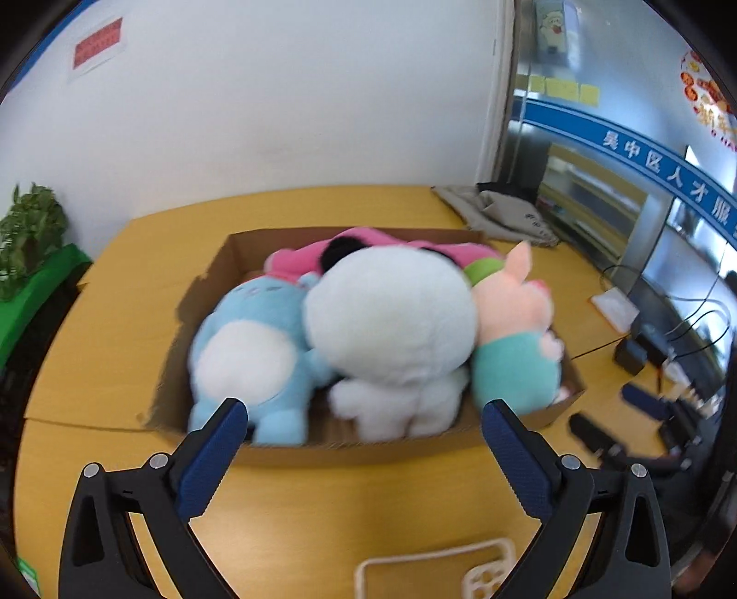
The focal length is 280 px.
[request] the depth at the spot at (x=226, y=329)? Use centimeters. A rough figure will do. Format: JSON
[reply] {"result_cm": 24}
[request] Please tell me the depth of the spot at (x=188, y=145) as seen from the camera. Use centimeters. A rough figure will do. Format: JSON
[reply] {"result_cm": 63}
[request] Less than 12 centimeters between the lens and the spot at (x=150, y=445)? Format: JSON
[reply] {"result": false}
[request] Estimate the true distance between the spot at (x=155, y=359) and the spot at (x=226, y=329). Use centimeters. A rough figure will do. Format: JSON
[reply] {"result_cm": 20}
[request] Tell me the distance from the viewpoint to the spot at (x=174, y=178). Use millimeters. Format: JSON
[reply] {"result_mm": 687}
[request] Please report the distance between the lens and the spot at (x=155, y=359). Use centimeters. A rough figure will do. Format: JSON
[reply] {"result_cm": 32}
